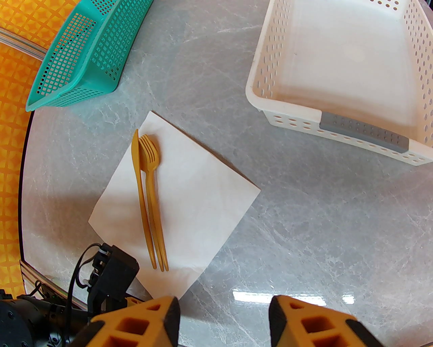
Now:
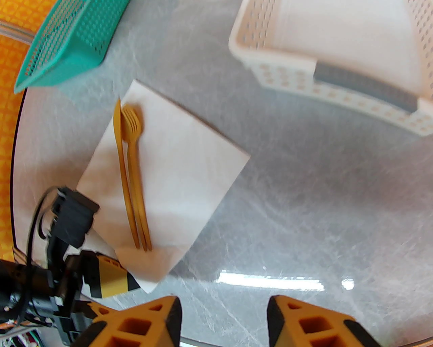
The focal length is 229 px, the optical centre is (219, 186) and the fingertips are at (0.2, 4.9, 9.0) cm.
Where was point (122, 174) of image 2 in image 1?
[141, 201]
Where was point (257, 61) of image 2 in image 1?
[271, 112]
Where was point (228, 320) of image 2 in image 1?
[238, 333]
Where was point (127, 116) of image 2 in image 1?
[145, 146]
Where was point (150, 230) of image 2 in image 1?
[168, 252]
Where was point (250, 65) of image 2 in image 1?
[262, 110]
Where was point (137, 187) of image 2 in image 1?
[155, 214]
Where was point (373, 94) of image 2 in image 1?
[370, 138]
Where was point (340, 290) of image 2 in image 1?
[339, 304]
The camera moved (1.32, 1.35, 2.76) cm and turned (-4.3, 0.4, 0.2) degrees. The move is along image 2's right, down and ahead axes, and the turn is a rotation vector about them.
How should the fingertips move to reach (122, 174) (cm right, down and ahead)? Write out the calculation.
Same point in image 1: (141, 201)
Lens distortion: too large to triangulate
Estimated depth ≈ 26.3 cm
Right of the camera ≈ -12.0 cm
Down from the camera ≈ -1.5 cm
Offset = (right, down, depth) - fingertips = (-12.0, -1.5, 26.3) - (0.2, 4.9, 9.0) = (-12.2, -6.4, 17.3) cm
Between the fingers? no
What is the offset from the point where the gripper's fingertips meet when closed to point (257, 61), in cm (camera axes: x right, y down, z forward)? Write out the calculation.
Same point in image 1: (271, 112)
Lens distortion: too large to triangulate
Estimated depth ≈ 13.7 cm
Right of the camera ≈ 2.6 cm
Down from the camera ≈ -8.6 cm
Offset = (right, down, depth) - fingertips = (2.6, -8.6, 13.7) - (0.2, 4.9, 9.0) = (2.4, -13.5, 4.7) cm
Between the fingers? no
